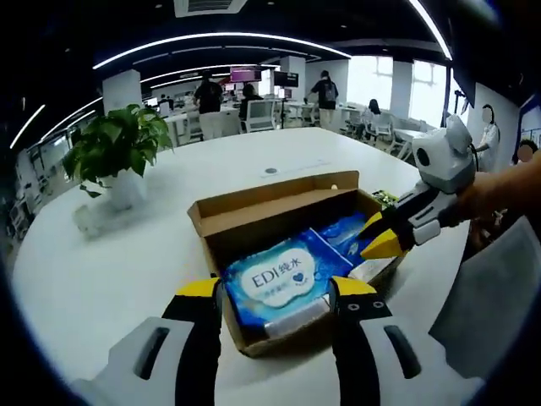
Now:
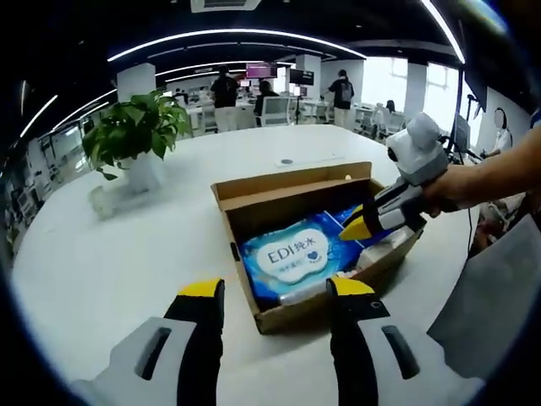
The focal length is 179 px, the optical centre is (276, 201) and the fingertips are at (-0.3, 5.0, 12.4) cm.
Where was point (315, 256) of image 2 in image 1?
[301, 278]
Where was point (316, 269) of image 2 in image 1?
[303, 291]
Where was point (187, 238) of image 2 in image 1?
[171, 260]
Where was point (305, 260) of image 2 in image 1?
[291, 282]
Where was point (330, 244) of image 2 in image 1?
[317, 264]
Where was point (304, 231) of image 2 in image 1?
[289, 251]
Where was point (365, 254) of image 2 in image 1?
[353, 275]
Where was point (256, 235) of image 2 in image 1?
[239, 258]
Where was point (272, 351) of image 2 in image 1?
[261, 374]
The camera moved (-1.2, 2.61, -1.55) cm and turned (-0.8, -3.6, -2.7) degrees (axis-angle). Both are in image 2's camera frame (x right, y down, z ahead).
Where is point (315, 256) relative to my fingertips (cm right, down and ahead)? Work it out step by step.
Same point in image 1: (301, 278)
Lens distortion: too large to triangulate
Estimated depth ~ 24.6 cm
Right of the camera ~ 5.6 cm
Down from the camera ~ 8.0 cm
Offset = (right, down, depth) - fingertips = (5.6, 8.0, 24.6) - (-0.3, 5.0, 12.4) = (5.9, 3.0, 12.2) cm
If I closed now, would that point be between the fingertips? no
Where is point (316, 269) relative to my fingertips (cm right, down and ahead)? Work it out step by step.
Same point in image 1: (303, 291)
Lens distortion: too large to triangulate
Estimated depth ~ 23.2 cm
Right of the camera ~ 5.5 cm
Down from the camera ~ 9.5 cm
Offset = (right, down, depth) - fingertips = (5.5, 9.5, 23.2) - (-0.3, 5.0, 12.4) = (5.8, 4.5, 10.8) cm
If I closed now, would that point be between the fingertips? no
